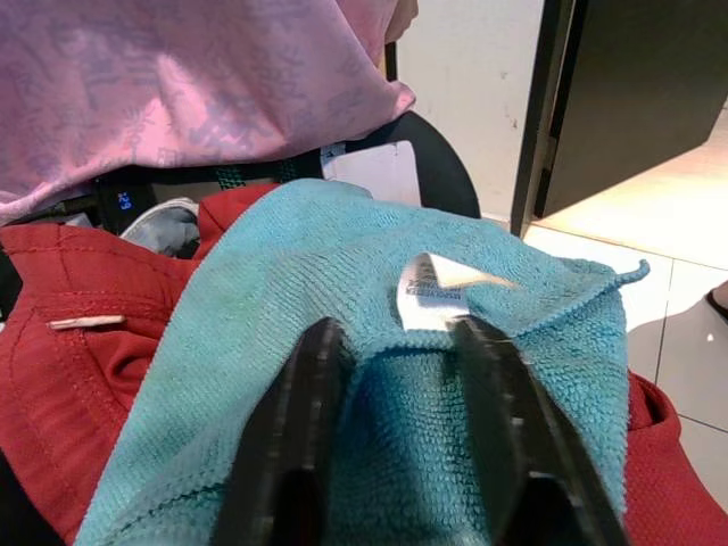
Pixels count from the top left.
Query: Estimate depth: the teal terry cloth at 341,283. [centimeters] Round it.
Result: 13 centimetres
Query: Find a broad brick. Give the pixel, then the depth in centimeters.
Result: no broad brick in this image
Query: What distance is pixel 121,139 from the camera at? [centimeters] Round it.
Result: 28 centimetres
